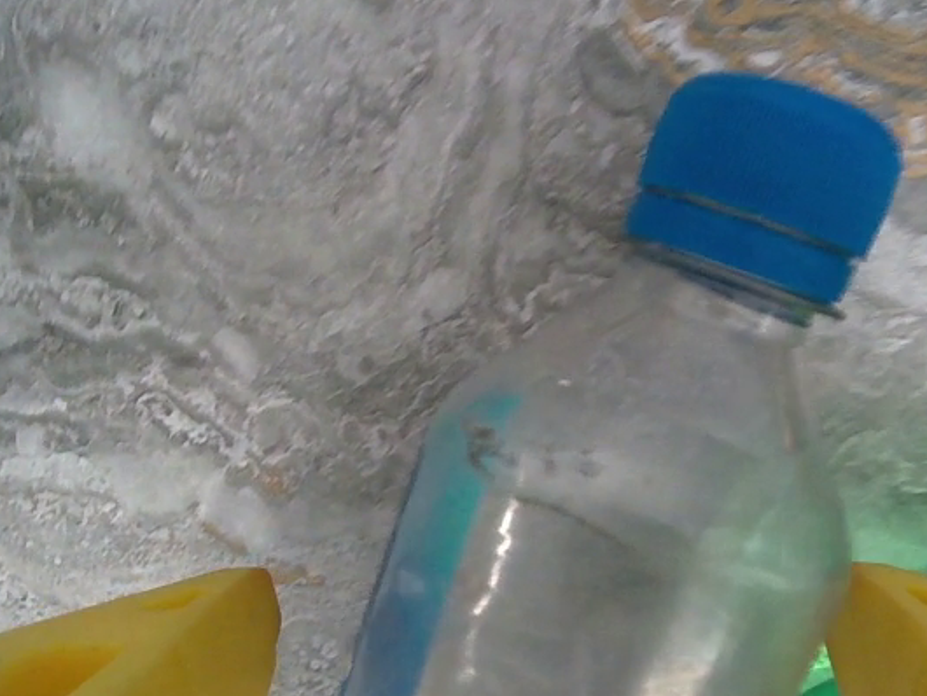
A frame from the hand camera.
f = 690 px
Query: Between the bottle near (x=613, y=577) and the blue cap near (x=768, y=179), which has the smaller pixel column number, counting from the image's left edge: the bottle near (x=613, y=577) or the blue cap near (x=768, y=179)?
Result: The bottle.
Query: If you traced a finger across the picture starting from its left side, would it hit the blue cap near (x=768, y=179) after the bottle near (x=613, y=577)?
Result: Yes.
